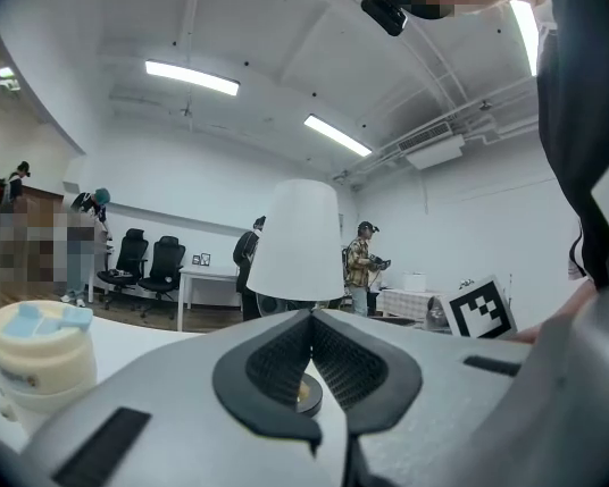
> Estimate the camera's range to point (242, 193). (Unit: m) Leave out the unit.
2.95
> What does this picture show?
It shows a gripper's view of a white-shaded lamp in a bright room, with people, office chairs and tables in the background.
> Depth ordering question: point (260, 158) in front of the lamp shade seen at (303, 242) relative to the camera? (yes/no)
no
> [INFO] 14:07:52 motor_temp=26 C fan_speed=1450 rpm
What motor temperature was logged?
26 C
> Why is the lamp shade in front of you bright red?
The lamp shade isn't red; it's white.
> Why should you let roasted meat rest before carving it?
Resting helps the meat hold on to its juices, so less runs out when you cut it.
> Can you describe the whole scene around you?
I'm in a white-walled room with long ceiling lights, and my dark gripper jaws are in front of a lamp with a white shade. Several people are standing in the background, near black office chairs and tables. A cream-coloured container with a light blue top is at the left, and an object with a black-and-white square marker is at the right.
